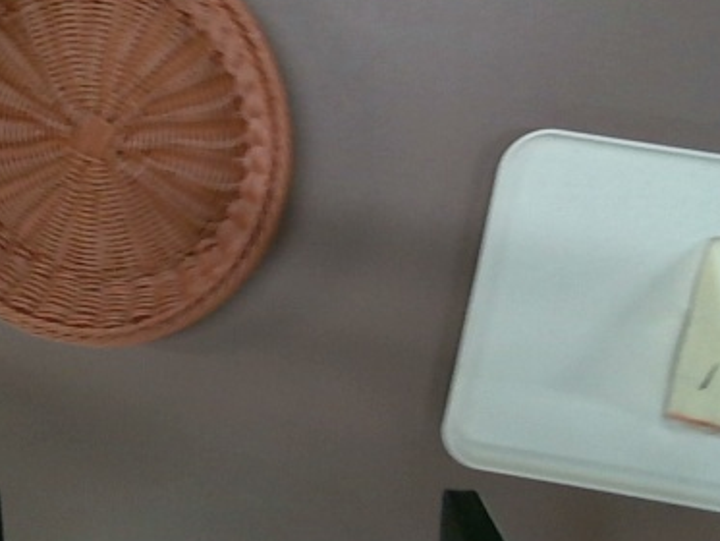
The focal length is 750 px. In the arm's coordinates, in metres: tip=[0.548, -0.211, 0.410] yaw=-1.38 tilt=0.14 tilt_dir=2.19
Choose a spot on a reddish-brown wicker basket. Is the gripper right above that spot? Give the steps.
Reddish-brown wicker basket: at (87, 128)
Going straight down, the gripper lands at: (333, 207)
Offset right in the image ≈ -0.181 m
Offset up in the image ≈ 0.061 m
Image right, in the arm's axes = (cos(yaw), sin(yaw)) = (cos(-1.38), sin(-1.38)) = (0.190, -0.982)
Image up, in the arm's axes = (-sin(yaw), cos(yaw)) = (0.982, 0.190)
Move = offset right × image right + offset up × image up = -0.181 × (0.190, -0.982) + 0.061 × (0.982, 0.190) = (0.026, 0.189) m
Goal = tip + move = (0.548, -0.211) + (0.026, 0.189) = (0.574, -0.022) m
Length of the move = √(0.026² + 0.189²) = 0.191 m
Lined up (within 0.02 m)? 0.191 ≥ 0.02, so no
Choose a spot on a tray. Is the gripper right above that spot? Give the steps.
Tray: at (601, 221)
Going straight down, the gripper lands at: (333, 207)
Offset right in the image ≈ 0.192 m
Offset up in the image ≈ -0.009 m
Image right, in the arm's axes = (cos(yaw), sin(yaw)) = (cos(-1.38), sin(-1.38)) = (0.190, -0.982)
Image up, in the arm's axes = (-sin(yaw), cos(yaw)) = (0.982, 0.190)
Move = offset right × image right + offset up × image up = 0.192 × (0.190, -0.982) + (-0.009) × (0.982, 0.190) = (0.028, -0.190) m
Goal = tip + move = (0.548, -0.211) + (0.028, -0.190) = (0.576, -0.401) m
Length of the move = √(0.028² + (-0.190)²) = 0.192 m
Lined up (within 0.02 m)? 0.192 ≥ 0.02, so no
